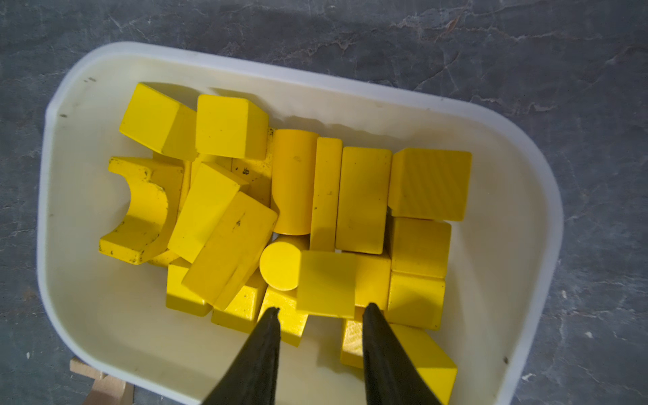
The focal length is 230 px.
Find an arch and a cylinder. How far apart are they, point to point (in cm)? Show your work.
Arch: at (147, 210), depth ~ 15.3 cm
Cylinder: at (294, 183), depth ~ 14.2 cm
Offset in the image plane ~ 10.1 cm
Depth offset = 15.3 - 14.2 = 1.1 cm
Straight-line distance = sqrt(offset in the image plane**2 + depth offset**2) = sqrt(10.1**2 + 1.1**2) = 10.2 cm
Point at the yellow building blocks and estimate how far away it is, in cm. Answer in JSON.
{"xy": [363, 199], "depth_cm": 13.5}
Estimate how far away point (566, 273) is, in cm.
15.2
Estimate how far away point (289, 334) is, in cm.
14.5
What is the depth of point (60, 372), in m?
0.217
